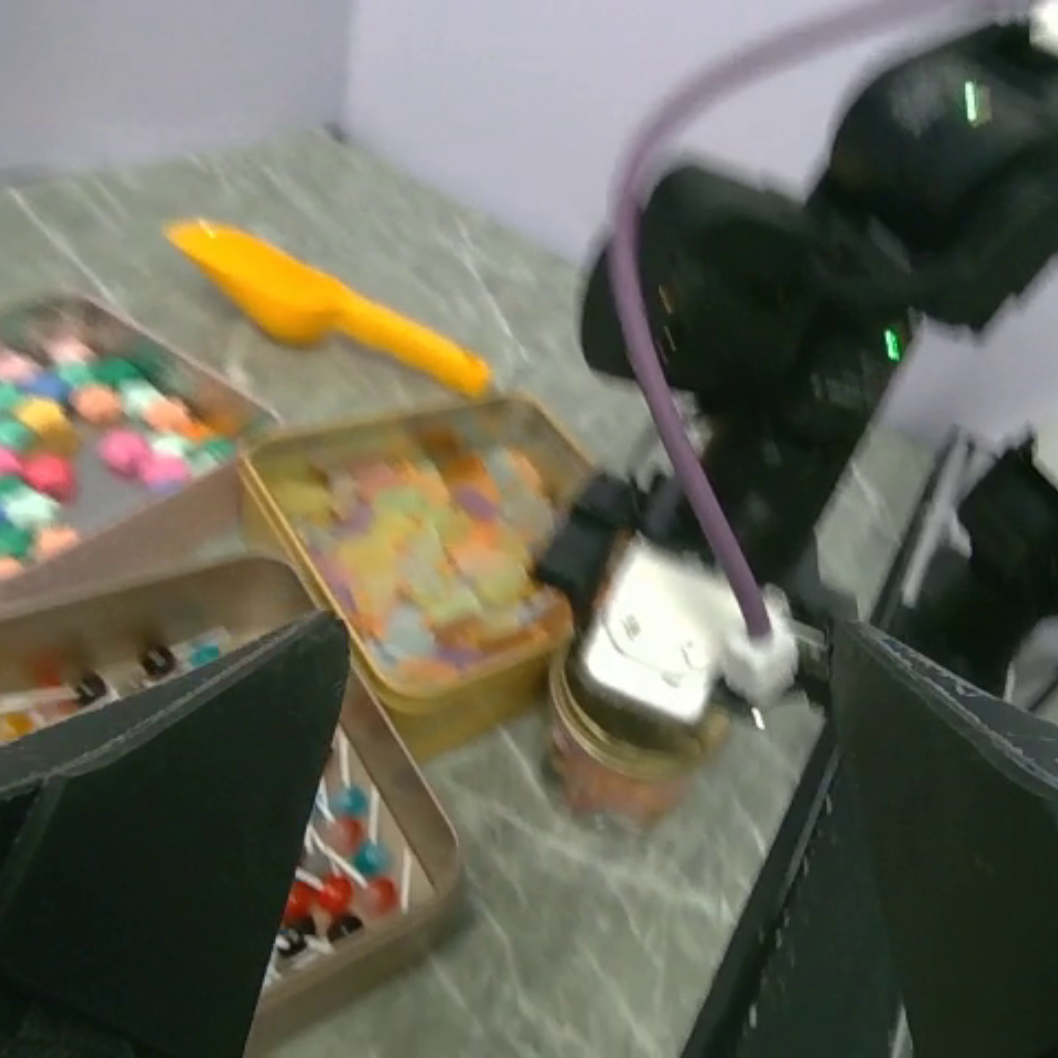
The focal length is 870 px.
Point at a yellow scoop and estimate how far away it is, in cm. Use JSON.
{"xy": [298, 303], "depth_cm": 57.3}
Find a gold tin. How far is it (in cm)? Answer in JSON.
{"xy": [439, 717], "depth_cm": 39.0}
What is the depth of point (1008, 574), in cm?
48.7
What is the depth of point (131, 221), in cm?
65.6
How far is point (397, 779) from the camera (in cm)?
35.7
